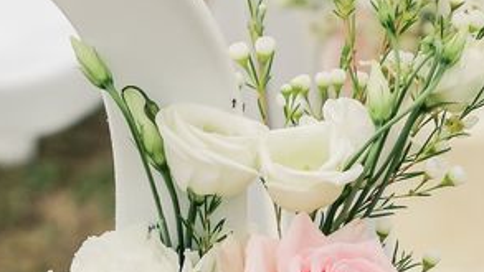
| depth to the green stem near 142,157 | 103.8 centimeters |
